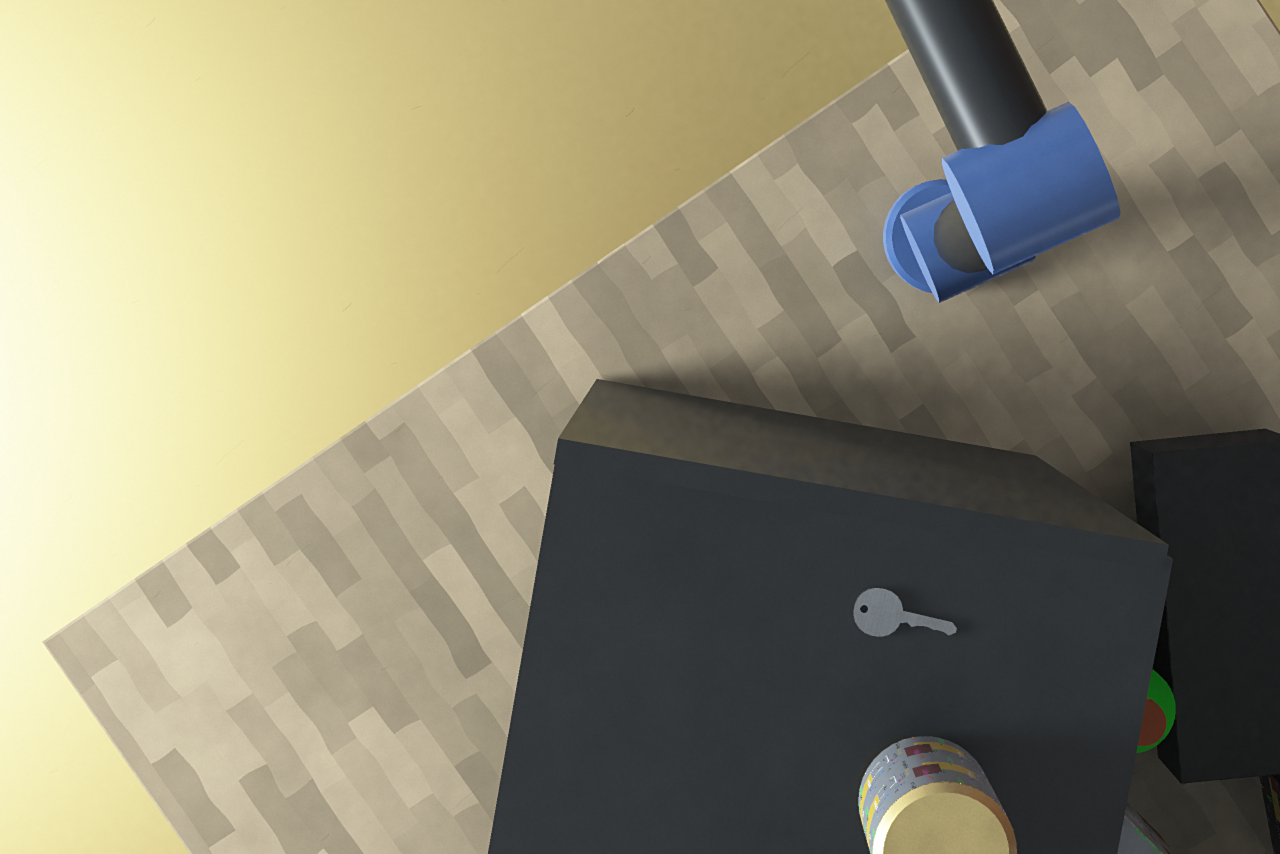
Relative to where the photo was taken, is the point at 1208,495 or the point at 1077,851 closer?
the point at 1077,851

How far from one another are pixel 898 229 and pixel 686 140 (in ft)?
2.89

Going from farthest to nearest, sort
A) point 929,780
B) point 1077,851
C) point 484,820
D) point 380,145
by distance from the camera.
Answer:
point 380,145 → point 484,820 → point 1077,851 → point 929,780

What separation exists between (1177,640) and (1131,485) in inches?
5.24

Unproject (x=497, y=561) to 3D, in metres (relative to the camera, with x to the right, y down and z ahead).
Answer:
(-0.099, 0.094, 1.913)

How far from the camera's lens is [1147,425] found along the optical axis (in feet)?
6.22

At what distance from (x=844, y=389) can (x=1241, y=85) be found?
0.34 metres

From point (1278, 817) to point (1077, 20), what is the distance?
0.56 m

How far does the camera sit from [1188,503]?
5.929 ft

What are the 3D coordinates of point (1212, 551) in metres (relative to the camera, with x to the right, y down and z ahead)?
(0.378, 0.082, 1.809)

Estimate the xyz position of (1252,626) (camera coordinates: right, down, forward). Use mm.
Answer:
(405, 132, 1812)

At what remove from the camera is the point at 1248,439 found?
1829mm

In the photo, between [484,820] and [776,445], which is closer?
[776,445]

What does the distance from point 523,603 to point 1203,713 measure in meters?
0.47

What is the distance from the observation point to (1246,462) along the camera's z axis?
1.80m

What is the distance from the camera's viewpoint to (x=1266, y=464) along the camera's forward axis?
1804mm

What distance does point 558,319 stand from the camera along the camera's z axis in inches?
74.78

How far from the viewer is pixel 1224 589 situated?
5.941ft

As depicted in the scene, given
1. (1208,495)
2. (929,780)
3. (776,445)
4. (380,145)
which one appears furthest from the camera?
(380,145)

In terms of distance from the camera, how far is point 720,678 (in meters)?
1.38

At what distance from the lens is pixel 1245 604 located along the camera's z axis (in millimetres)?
1811

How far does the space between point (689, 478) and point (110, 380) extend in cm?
148.5
